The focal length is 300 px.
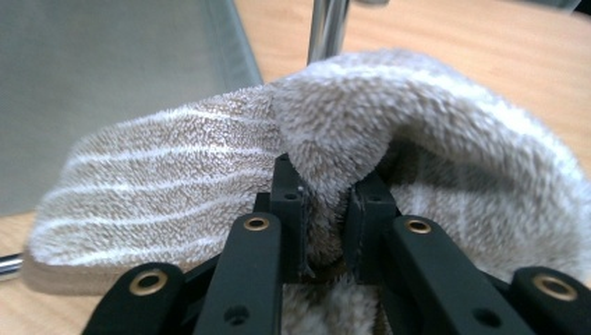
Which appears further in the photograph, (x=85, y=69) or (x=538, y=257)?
(x=85, y=69)

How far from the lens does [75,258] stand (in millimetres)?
97

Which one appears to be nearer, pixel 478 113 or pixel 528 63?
pixel 478 113

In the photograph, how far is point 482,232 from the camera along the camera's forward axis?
0.282ft

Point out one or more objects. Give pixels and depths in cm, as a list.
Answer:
- striped slipper (209, 189): 11.2 cm

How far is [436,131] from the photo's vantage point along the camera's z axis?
79 millimetres

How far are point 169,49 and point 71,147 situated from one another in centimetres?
10.8

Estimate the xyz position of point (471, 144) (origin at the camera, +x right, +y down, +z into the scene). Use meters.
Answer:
(0.046, -0.006, 0.078)

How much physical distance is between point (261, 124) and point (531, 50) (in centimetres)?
30.9

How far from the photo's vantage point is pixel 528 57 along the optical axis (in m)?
0.28

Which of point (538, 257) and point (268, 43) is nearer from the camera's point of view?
point (538, 257)

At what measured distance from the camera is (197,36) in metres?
0.25

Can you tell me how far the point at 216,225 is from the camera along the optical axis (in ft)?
0.34

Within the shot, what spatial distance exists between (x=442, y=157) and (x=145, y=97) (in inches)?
7.29

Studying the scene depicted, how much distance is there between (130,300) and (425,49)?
291 millimetres

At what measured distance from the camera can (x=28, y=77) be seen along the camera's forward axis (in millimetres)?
201

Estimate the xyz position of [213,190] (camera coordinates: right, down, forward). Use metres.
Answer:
(-0.029, 0.008, 0.111)

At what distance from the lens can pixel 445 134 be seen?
0.08m
